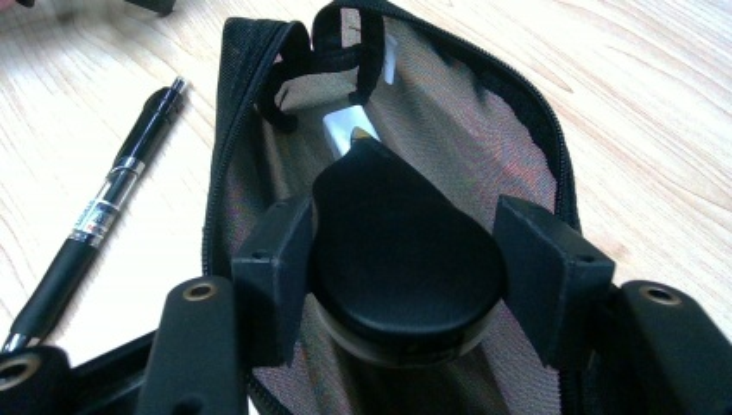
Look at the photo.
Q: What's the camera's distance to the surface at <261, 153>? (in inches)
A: 7.2
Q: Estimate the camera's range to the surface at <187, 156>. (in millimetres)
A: 186
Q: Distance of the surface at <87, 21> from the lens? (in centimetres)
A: 22.7
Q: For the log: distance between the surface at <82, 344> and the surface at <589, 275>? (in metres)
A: 0.177
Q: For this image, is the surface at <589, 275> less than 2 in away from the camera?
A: No
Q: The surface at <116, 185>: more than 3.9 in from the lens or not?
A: Yes
